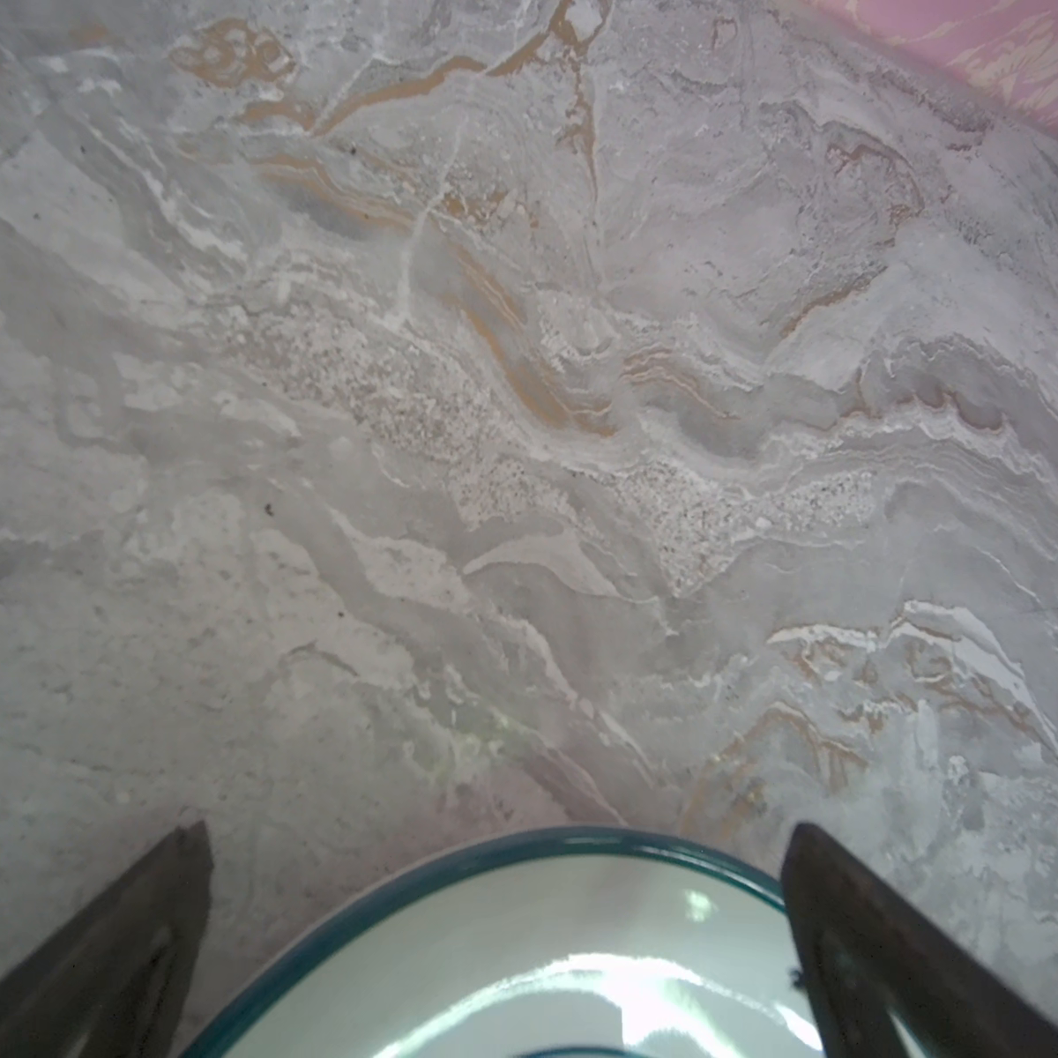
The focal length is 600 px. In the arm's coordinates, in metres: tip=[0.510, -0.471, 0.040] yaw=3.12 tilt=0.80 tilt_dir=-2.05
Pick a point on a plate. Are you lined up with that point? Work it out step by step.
Plate: pixel (569, 942)
Going straight down, the gripper lands at: (439, 829)
Offset right in the picture ≈ 0.023 m
Offset up in the picture ≈ -0.018 m
Picture right, in the arm's axes = (cos(yaw), sin(yaw)) = (cos(3.12), sin(3.12)) = (-1.000, 0.022)
Picture up, in the arm's axes = (-sin(yaw), cos(yaw)) = (-0.022, -1.000)
Move = offset right × picture right + offset up × picture up = 0.023 × (-1.000, 0.022) + (-0.018) × (-0.022, -1.000) = (-0.023, 0.019) m
Goal = tip + move = (0.510, -0.471) + (-0.023, 0.019) = (0.487, -0.452) m
Distance to move = √((-0.023)² + 0.019²) = 0.030 m
Lined up (within 0.02 m)? 0.030 ≥ 0.02, so no
